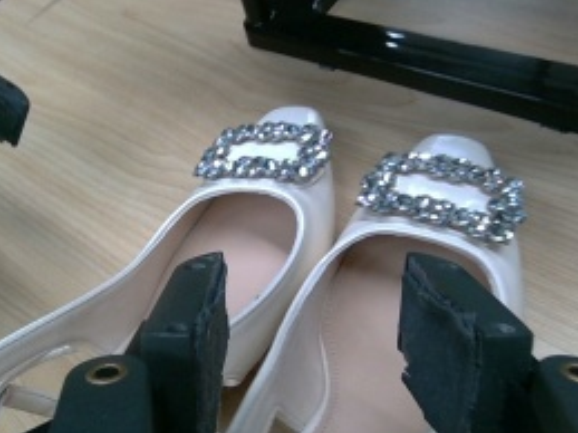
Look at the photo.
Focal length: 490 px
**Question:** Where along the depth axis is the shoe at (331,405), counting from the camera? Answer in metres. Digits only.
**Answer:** 0.189

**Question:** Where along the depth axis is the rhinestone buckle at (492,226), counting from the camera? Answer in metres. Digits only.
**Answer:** 0.163

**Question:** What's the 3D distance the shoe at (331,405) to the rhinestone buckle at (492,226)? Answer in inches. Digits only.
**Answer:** 3.5

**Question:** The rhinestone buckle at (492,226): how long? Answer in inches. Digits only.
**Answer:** 2.2

